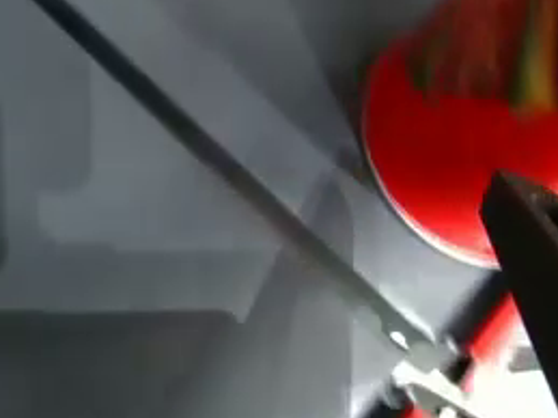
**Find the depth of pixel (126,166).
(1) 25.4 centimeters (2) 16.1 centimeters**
(2) 16.1 centimeters

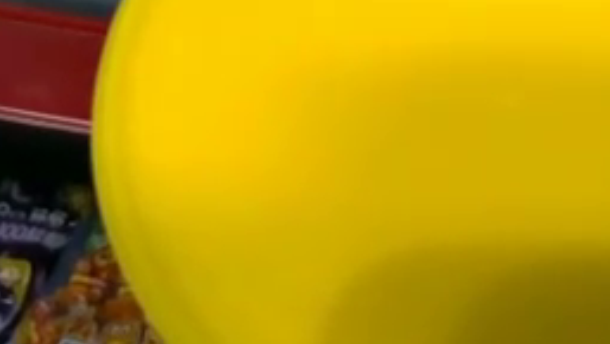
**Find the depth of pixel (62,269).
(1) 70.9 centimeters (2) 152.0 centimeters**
(1) 70.9 centimeters

